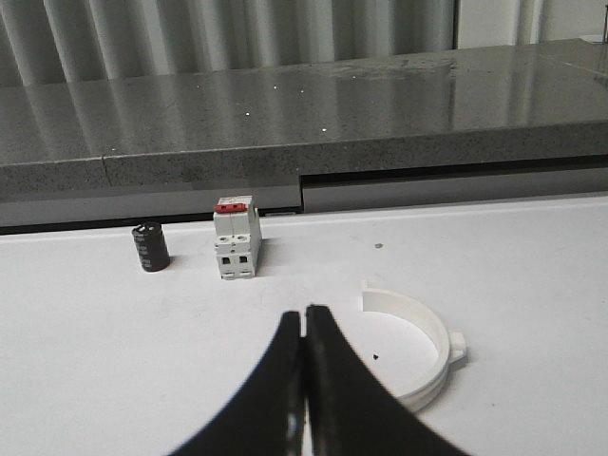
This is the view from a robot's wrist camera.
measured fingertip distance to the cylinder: 40 centimeters
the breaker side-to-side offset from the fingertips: 7 centimeters left
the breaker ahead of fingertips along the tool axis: 34 centimeters
